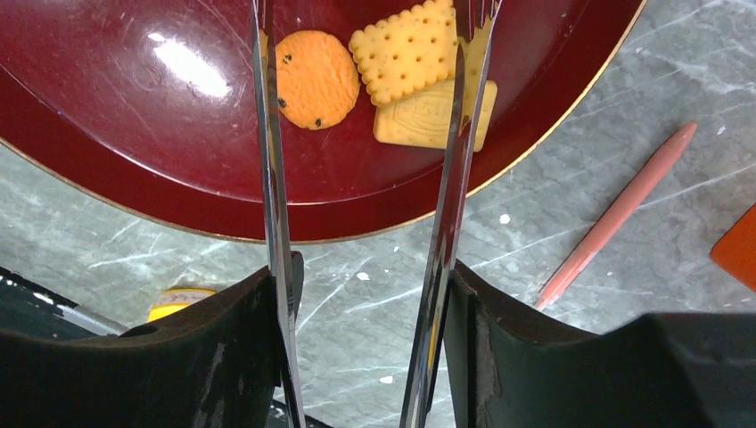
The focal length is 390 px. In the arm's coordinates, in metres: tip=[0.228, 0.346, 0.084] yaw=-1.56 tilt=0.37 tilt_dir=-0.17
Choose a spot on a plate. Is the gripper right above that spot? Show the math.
Plate: at (127, 102)
Where the gripper would land: (366, 184)
Error right in the image ≈ -0.109 m
Error up in the image ≈ 0.047 m
Image right, in the arm's axes = (cos(yaw), sin(yaw)) = (cos(-1.56), sin(-1.56)) = (0.011, -1.000)
Image up, in the arm's axes = (-sin(yaw), cos(yaw)) = (1.000, 0.011)
Move = error right · image right + error up · image up = -0.109 · (0.011, -1.000) + 0.047 · (1.000, 0.011) = (0.046, 0.110) m
Goal = tip + move = (0.228, 0.346) + (0.046, 0.110) = (0.274, 0.456) m
Distance to move = √(0.046² + 0.110²) = 0.119 m
Lined up (within 0.02 m)? 0.119 ≥ 0.02, so no
